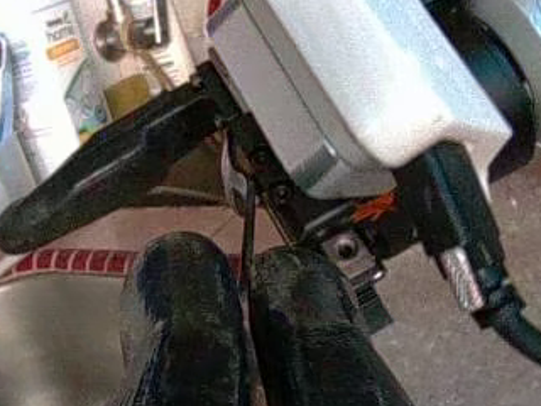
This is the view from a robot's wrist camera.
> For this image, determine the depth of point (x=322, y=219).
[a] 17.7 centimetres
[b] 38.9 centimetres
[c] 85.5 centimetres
[a]
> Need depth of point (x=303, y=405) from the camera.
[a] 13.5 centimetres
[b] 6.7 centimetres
[b]
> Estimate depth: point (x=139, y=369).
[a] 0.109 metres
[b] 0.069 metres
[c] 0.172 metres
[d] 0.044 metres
[b]
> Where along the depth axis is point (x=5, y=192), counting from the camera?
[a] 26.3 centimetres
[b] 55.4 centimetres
[b]
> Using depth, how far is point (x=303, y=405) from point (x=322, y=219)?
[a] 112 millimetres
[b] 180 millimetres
[a]
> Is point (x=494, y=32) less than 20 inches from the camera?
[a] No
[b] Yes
[b]
